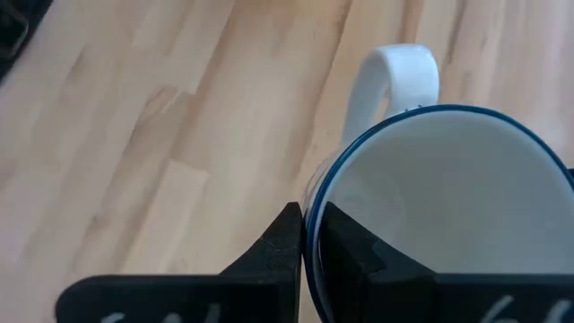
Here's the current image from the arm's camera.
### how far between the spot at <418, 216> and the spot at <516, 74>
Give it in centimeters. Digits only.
37.3

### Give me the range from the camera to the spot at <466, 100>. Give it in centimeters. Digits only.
36.5

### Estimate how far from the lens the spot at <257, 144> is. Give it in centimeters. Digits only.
32.6

